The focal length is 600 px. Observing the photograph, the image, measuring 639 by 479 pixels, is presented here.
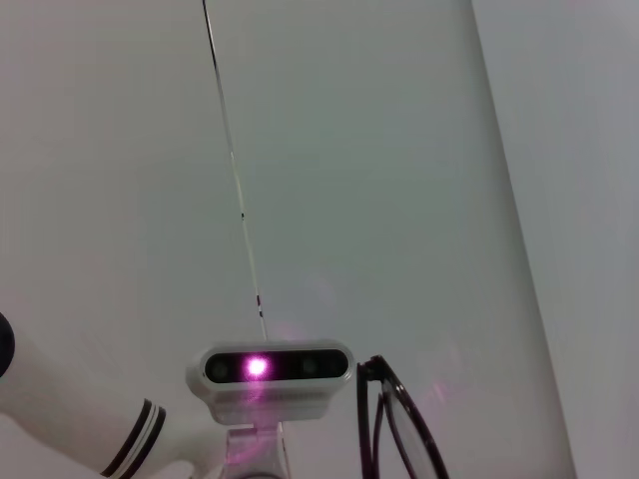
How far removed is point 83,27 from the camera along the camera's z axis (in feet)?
2.362

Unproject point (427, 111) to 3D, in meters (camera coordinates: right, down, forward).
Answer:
(0.135, -0.174, 0.809)

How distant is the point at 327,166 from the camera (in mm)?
778

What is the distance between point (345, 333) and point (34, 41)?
1.679ft

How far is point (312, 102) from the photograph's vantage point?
2.542ft

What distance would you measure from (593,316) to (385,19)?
457 millimetres

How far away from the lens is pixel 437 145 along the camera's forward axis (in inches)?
31.95

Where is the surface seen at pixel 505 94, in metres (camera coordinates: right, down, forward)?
(0.239, -0.196, 0.810)

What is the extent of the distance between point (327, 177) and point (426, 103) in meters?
0.169

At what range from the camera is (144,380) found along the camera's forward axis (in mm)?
731

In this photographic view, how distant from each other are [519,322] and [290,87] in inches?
17.27

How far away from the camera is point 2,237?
27.59 inches

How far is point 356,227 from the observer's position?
30.88 inches

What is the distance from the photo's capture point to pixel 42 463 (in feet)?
2.324

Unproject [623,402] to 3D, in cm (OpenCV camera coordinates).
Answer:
(34.6, 18.8, 71.1)

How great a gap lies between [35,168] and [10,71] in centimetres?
11.5

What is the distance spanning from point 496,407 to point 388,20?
53.4cm

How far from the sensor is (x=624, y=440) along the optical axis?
72.3cm
